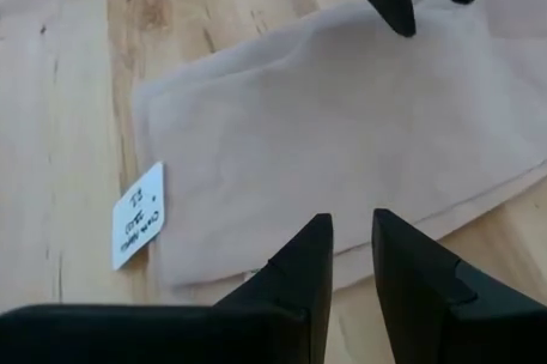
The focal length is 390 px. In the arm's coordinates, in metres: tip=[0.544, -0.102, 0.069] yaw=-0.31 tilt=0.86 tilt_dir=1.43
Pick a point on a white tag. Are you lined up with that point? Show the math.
White tag: at (138, 214)
Spot straight below the gripper: (374, 276)
Gap right in the picture ≈ -0.117 m
Gap up in the picture ≈ 0.034 m
Picture right, in the arm's axes = (cos(yaw), sin(yaw)) = (cos(-0.31), sin(-0.31)) = (0.952, -0.305)
Picture up, in the arm's axes = (-sin(yaw), cos(yaw)) = (0.305, 0.952)
Move = gap right × picture right + gap up × picture up = -0.117 × (0.952, -0.305) + 0.034 × (0.305, 0.952) = (-0.101, 0.068) m
Target = tip + move = (0.544, -0.102) + (-0.101, 0.068) = (0.443, -0.034) m
Length of the move = √((-0.101)² + 0.068²) = 0.122 m
Lined up (within 0.02 m)? 0.122 ≥ 0.02, so no
